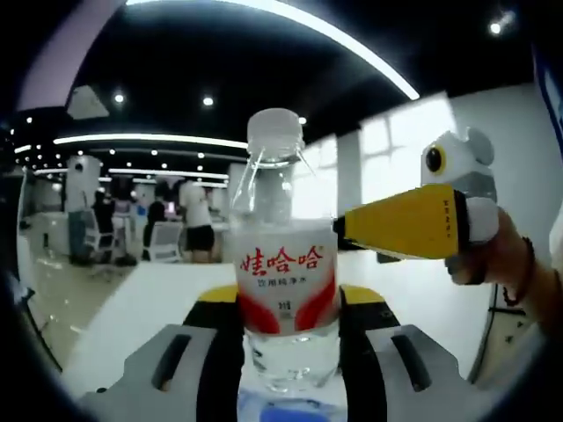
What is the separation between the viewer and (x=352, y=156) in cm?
309.0

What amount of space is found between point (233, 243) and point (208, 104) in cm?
277.9

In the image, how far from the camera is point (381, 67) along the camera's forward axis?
4.355ft

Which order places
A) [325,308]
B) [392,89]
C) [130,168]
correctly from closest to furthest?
[325,308] < [392,89] < [130,168]

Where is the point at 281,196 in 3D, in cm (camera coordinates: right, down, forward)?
(-0.3, -0.4, 8.3)

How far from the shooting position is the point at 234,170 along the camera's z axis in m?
5.82

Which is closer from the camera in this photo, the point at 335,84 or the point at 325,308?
the point at 325,308

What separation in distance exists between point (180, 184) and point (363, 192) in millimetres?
3129

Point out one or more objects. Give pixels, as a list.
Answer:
- clear water bottle (286, 264)
- white table (132, 303)

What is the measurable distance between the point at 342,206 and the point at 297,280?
3.37m

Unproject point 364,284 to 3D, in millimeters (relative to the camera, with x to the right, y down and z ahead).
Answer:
(354, 361, 763)

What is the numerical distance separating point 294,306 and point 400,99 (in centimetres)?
311.5

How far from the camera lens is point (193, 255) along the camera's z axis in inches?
96.33

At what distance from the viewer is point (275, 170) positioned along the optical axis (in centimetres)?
8.8

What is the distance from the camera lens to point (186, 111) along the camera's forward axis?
2.82 m

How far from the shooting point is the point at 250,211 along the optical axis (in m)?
0.08

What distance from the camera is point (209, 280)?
29.95 inches

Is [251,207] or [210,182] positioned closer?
[251,207]
